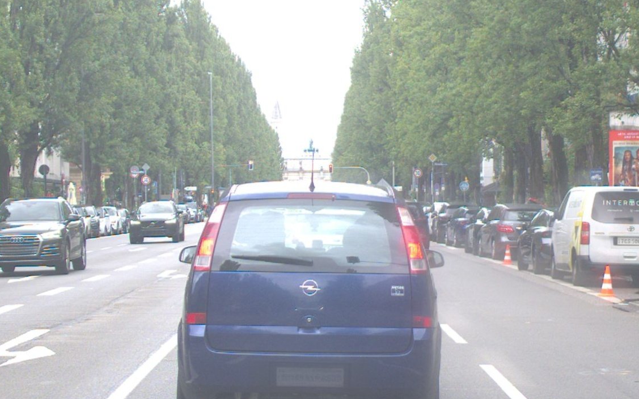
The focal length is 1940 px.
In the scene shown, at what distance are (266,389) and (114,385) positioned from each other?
184 inches

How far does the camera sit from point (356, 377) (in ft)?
37.1

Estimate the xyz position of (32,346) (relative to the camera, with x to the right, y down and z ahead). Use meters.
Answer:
(-2.89, 1.48, 19.63)

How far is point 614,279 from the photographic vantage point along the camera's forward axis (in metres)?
35.7

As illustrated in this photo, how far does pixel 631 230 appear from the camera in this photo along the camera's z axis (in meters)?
35.2

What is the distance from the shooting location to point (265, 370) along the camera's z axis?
11.4 meters

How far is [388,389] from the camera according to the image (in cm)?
1133

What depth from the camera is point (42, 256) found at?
134 feet

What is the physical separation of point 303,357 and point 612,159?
5868cm

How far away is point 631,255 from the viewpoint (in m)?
35.2

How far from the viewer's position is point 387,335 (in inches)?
448

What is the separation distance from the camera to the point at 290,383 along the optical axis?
11325mm

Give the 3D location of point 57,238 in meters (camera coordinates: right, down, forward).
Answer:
(-5.53, 0.82, 41.04)

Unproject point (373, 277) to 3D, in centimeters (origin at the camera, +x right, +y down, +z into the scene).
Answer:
(32, 46, 1161)
